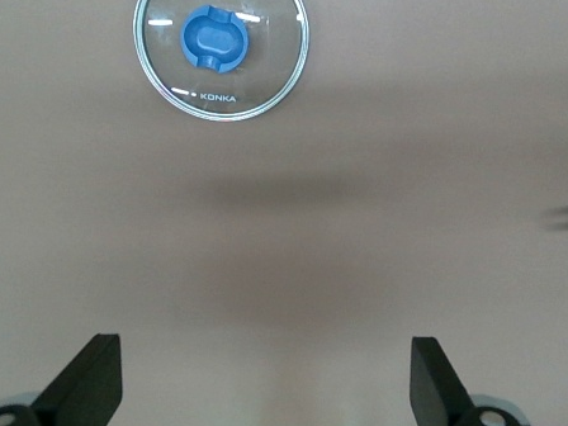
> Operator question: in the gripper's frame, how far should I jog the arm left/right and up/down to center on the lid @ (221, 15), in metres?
0.06 metres to the left and 0.17 metres up
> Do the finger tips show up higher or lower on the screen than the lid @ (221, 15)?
Lower
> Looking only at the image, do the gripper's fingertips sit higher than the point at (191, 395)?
Yes
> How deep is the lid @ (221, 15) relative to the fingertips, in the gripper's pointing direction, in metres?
About 0.30 metres
